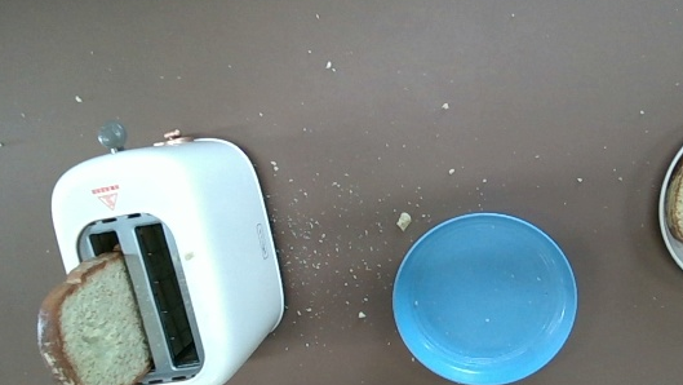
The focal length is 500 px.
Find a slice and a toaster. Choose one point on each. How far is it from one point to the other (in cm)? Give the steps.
Slice: at (89, 324), depth ≈ 38.2 cm
Toaster: at (181, 207), depth ≈ 40.5 cm
Gap in the image plane ≈ 11.0 cm
Depth gap = 40.5 − 38.2 = 2.3 cm
Total distance = √(gap in the image plane² + depth gap²) = √(11.0² + 2.3²) = 11.2 cm
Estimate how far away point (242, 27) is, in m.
0.530
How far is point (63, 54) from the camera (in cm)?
55.0
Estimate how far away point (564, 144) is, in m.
0.526
